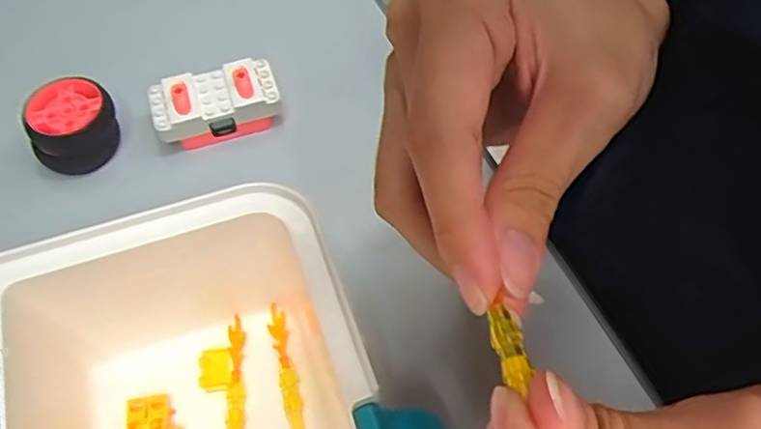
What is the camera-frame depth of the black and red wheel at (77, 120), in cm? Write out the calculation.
Opposite edges: (23, 125), (119, 126)
True size across the view: about 4.8 cm
Apparent size = sqrt((119 - 23)^2 + (126 - 125)^2) = 96 px
Focal length: about 640 px
Depth = focal length * true size / apparent size = 640 * 4.8 / 96 = 32.0 cm
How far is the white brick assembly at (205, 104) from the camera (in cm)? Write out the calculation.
Opposite edges: (152, 121), (279, 90)
True size across the view: about 6.7 cm
Apparent size = sqrt((279 - 152)^2 + (121 - 90)^2) = 131 px
Depth = focal length * true size / apparent size = 640 * 6.7 / 131 = 32.7 cm
